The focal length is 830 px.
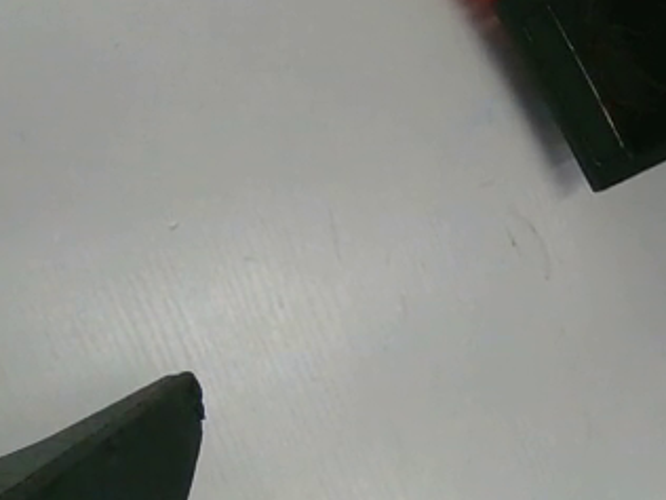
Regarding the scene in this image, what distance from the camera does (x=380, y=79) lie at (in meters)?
0.436

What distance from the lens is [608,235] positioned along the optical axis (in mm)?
481

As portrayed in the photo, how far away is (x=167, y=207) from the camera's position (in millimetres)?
387

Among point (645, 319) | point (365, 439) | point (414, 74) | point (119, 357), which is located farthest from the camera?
point (645, 319)

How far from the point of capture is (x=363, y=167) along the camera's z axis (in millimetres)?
426

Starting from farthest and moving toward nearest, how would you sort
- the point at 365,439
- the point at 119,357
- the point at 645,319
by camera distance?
1. the point at 645,319
2. the point at 365,439
3. the point at 119,357

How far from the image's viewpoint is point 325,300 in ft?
1.342

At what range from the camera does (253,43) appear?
412 millimetres

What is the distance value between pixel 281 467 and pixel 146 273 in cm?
10.8

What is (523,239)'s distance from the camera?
1.503ft

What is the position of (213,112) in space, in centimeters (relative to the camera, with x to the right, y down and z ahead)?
(-5.4, -6.3, 40.1)

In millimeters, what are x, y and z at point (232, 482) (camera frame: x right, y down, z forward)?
(-45, 106, 381)

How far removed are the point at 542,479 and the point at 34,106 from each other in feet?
1.028

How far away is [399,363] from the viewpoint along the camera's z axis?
0.420 m

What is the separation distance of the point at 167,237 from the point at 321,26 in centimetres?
13.3

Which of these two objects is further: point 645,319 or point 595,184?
point 645,319

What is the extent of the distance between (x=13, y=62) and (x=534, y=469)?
322mm

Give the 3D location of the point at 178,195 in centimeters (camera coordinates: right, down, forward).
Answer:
(-6.9, -2.4, 38.9)

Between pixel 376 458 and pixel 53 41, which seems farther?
pixel 376 458

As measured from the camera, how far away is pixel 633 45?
0.498m

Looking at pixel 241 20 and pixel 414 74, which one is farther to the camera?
pixel 414 74

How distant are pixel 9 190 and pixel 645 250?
13.79 inches

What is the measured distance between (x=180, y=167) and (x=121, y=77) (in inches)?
1.82
